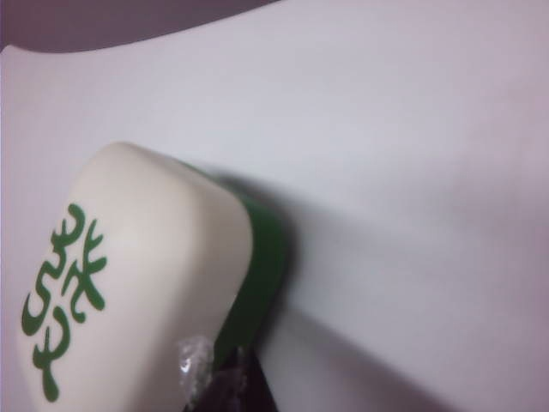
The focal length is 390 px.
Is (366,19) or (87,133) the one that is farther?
(87,133)

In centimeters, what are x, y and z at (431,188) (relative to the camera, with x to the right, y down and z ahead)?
(5.2, -0.6, 13.5)

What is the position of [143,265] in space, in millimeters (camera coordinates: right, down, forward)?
(-37, 17, 107)

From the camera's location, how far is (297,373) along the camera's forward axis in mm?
150

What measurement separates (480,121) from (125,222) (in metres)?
0.119

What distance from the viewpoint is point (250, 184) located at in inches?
7.67

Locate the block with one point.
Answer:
(129, 293)

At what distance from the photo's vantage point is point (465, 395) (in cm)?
11.2

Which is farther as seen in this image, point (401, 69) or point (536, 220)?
point (401, 69)

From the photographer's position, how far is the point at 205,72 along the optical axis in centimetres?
24.7

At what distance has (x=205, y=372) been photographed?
0.094 metres

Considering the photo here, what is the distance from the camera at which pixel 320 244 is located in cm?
15.9

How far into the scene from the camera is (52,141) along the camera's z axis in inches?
15.43

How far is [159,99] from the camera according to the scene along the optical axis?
0.905ft

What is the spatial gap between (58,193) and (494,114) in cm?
34.9

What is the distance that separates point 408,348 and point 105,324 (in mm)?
93

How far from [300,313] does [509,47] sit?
0.395 feet

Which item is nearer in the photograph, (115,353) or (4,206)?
(115,353)
